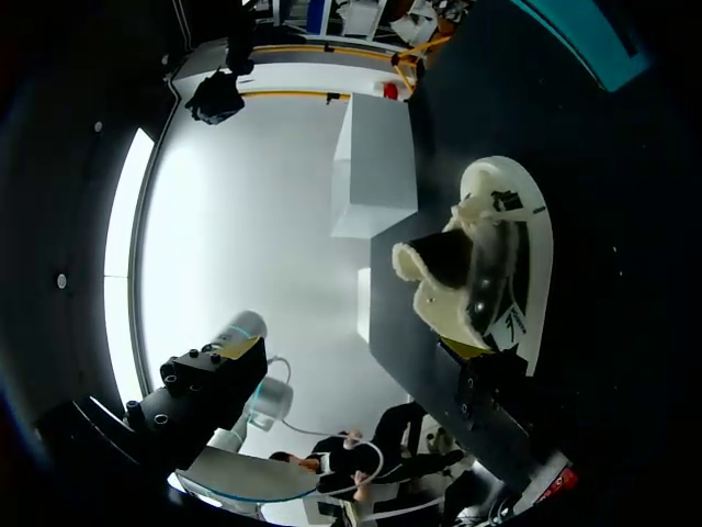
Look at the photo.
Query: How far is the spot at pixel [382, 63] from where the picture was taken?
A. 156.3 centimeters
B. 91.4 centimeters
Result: A. 156.3 centimeters
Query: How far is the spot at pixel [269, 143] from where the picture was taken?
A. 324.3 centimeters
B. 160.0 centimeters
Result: B. 160.0 centimeters
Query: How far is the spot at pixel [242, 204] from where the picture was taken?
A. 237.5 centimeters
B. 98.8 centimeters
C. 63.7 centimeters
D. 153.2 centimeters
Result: D. 153.2 centimeters
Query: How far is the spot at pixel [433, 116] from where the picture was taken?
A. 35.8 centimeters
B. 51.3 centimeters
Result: A. 35.8 centimeters
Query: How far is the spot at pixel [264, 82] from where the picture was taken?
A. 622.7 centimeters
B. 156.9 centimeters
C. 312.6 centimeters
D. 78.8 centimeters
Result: B. 156.9 centimeters
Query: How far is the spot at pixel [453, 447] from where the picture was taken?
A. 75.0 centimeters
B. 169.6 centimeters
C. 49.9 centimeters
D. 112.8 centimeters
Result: D. 112.8 centimeters
